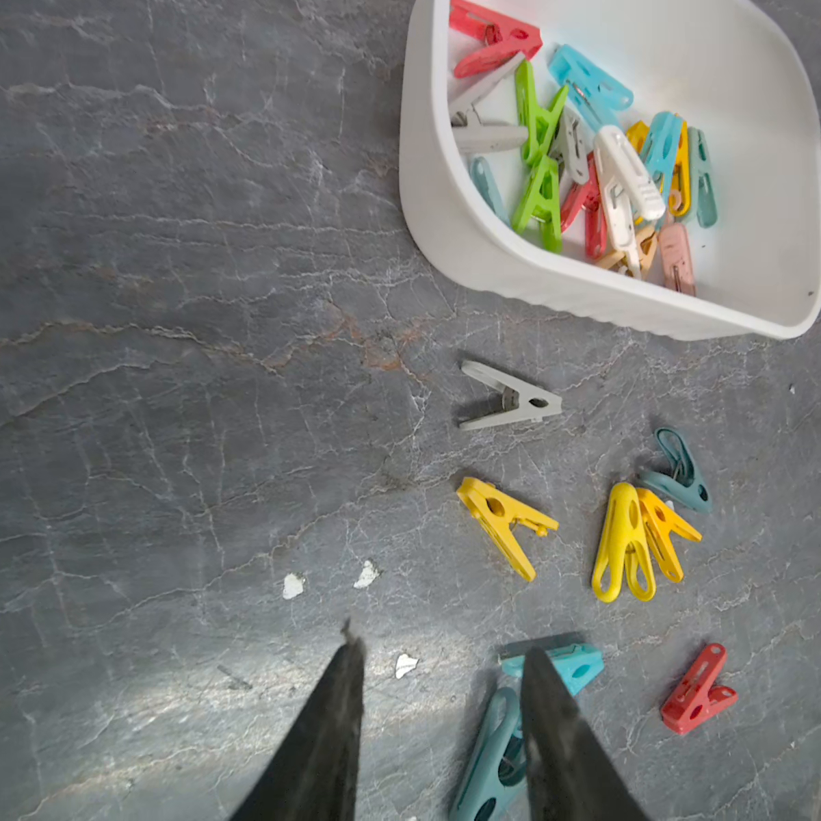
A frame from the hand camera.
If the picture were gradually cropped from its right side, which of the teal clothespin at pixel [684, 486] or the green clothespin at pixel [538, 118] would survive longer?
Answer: the green clothespin
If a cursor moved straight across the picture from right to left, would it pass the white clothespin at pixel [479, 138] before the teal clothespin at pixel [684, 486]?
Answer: no
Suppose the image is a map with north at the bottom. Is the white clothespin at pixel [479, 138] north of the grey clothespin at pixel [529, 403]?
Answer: no
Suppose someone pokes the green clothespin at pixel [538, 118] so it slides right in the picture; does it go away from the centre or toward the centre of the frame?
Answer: away from the centre
